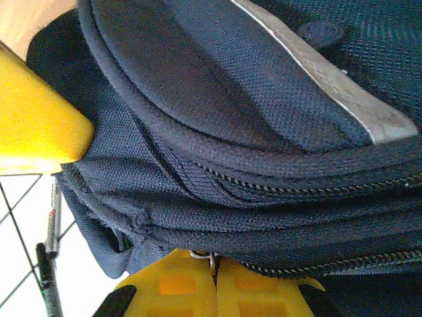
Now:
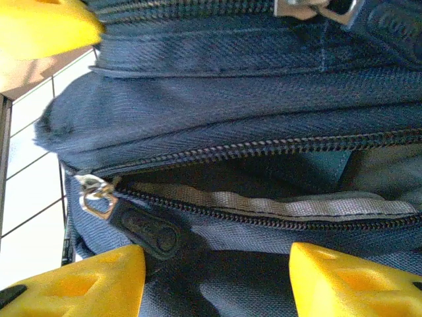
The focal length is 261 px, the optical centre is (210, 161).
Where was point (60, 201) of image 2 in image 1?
[31, 273]
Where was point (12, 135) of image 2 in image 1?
out of view
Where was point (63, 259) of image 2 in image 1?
out of view
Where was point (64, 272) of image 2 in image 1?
on the gripper
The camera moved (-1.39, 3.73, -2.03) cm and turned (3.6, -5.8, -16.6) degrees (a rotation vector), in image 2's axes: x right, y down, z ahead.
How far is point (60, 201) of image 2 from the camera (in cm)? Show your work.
In image 1: (31, 273)
Lens distortion: small
Without the rotation = (31, 273) rotated by (-3.6, 5.8, 16.6) degrees = (39, 234)
Parallax in y = 234 - 201 = 33 px
Pixels from centre = 234 - 161 = 73 px
Depth = (focal length · move down - pixels from centre · move ahead) / parallax = (261 · 3.73 - 73 · (-2.03)) / 33 = (973.53 - (-148.19)) / 33 = 1121.72 / 33 = 34.0 cm
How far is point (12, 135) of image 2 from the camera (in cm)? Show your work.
In image 1: out of view, so can't triangulate
Depth by eye ≈ 45.6 cm
